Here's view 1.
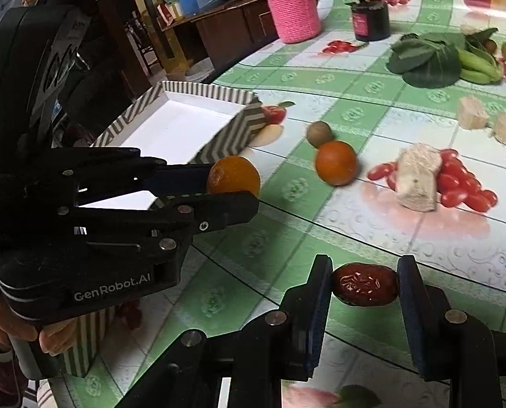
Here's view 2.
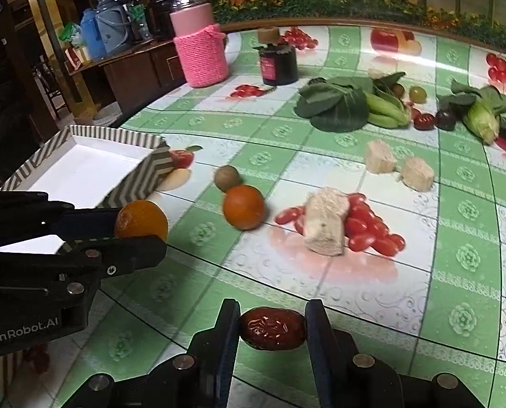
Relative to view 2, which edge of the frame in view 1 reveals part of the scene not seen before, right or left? Left.
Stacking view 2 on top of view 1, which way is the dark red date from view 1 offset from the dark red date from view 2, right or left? Right.
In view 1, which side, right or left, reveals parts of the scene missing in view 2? Left.
